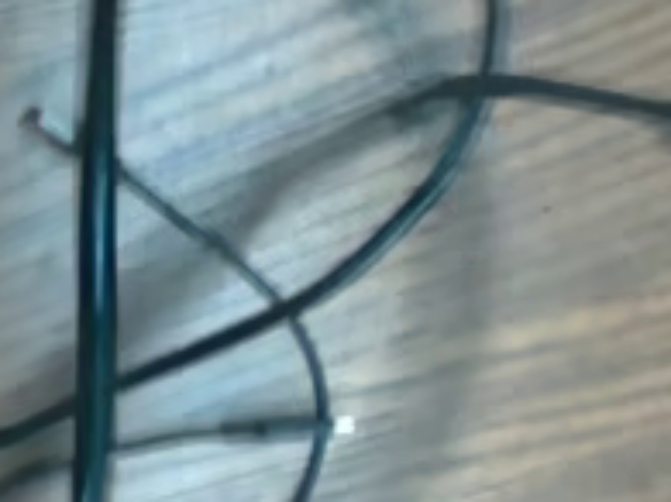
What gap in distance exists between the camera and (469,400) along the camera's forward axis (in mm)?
379

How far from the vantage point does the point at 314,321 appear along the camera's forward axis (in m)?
0.363

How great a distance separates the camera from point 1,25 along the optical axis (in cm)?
33.1

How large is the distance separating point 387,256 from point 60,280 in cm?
10.6

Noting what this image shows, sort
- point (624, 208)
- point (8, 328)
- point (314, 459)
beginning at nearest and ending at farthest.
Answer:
1. point (8, 328)
2. point (314, 459)
3. point (624, 208)

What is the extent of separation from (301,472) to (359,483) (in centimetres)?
2.0

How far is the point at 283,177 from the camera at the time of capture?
0.358 metres

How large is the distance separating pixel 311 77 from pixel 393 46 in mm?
29

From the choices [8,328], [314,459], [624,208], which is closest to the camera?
[8,328]

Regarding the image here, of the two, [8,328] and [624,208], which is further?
[624,208]

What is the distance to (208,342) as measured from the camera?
1.158 feet

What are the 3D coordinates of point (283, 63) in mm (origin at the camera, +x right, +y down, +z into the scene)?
(-17, -59, 356)

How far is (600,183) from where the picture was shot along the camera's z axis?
38.9cm

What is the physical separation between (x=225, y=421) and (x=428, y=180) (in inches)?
4.01

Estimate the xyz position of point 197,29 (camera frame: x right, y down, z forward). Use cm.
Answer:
(-4.4, -6.9, 34.8)

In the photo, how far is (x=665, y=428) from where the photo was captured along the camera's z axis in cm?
40.0

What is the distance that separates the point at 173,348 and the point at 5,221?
2.60 inches

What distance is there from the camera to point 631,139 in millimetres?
392

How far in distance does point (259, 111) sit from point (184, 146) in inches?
1.05

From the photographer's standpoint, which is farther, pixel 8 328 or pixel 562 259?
pixel 562 259

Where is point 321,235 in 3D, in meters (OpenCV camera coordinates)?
(-0.006, -0.005, 0.362)

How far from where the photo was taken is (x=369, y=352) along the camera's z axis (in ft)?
1.209
